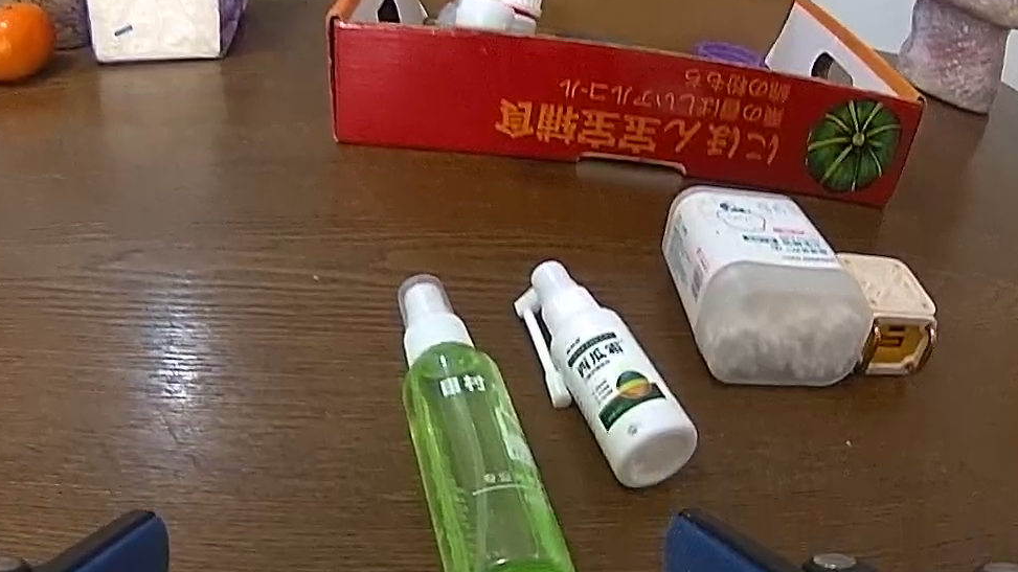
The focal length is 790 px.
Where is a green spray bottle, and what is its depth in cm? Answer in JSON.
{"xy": [484, 452], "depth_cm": 20.8}
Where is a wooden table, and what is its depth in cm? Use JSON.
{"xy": [57, 307], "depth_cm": 29.8}
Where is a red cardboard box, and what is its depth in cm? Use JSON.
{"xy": [620, 117], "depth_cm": 38.6}
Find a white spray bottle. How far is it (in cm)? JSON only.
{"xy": [612, 381], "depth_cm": 23.9}
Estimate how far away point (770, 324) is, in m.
0.262
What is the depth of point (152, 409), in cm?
25.7
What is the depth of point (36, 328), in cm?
28.7
